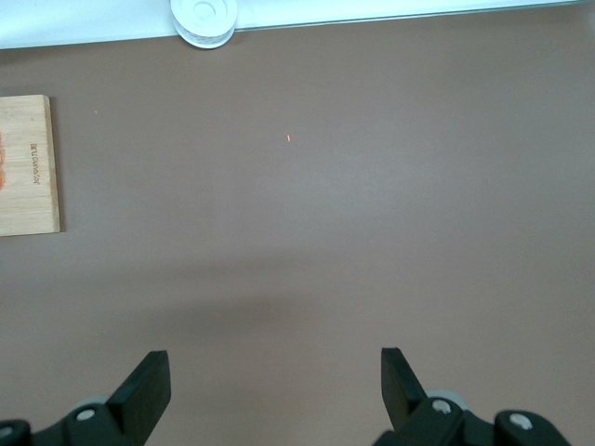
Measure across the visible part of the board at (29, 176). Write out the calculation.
True size ≈ 23.7 cm
Edge pixels: (29, 96), (29, 233)
Apparent size = 233 − 96 = 137 px
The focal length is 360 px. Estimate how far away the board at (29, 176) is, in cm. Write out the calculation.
Depth = focal length × true size ÷ apparent size = 360 × 23.7 ÷ 137 = 62.3 cm
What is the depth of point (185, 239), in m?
0.634
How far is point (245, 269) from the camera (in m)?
0.635
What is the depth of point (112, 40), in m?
0.626
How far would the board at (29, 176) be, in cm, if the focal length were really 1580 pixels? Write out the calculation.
Depth = focal length × true size ÷ apparent size = 1580 × 23.7 ÷ 137 = 273.3 cm
